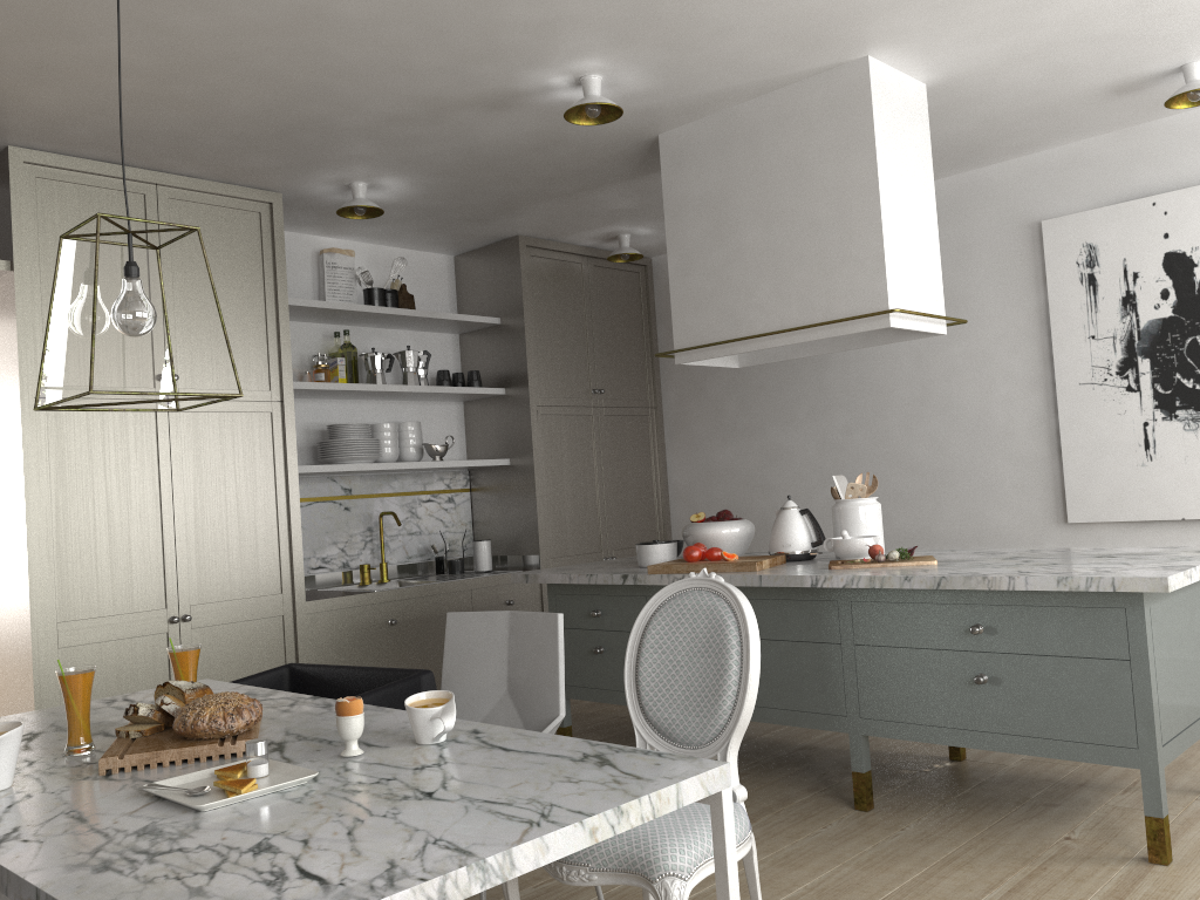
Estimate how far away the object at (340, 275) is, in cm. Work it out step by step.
Edges: (338, 248), (339, 302)
Physical size ≈ 26.3 cm
Size in pixels = √((339 − 338)² + (302 − 248)²) = 54 px
Focal length ≈ 1040 px
Depth = focal length × physical size / size in pixels = 1040 × 26.3 / 54 = 506.5 cm
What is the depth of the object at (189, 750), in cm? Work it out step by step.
Edges: (101, 756), (258, 737)
Physical size ≈ 30.9 cm
Size in pixels = √((258 − 101)² + (756 − 737)²) = 158 px
Depth = focal length × physical size / size in pixels = 1040 × 30.9 / 158 = 203.4 cm
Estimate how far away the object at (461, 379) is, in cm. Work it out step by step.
Edges: (435, 378), (481, 378)
Physical size ≈ 23.7 cm
Size in pixels = 481 − 435 = 46 px
Depth = focal length × physical size / size in pixels = 1040 × 23.7 / 46 = 535.8 cm
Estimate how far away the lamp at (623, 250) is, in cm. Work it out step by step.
Edges: (607, 258), (643, 258)
Physical size ≈ 19.3 cm
Size in pixels = 643 − 607 = 36 px
Depth = focal length × physical size / size in pixels = 1040 × 19.3 / 36 = 557.6 cm
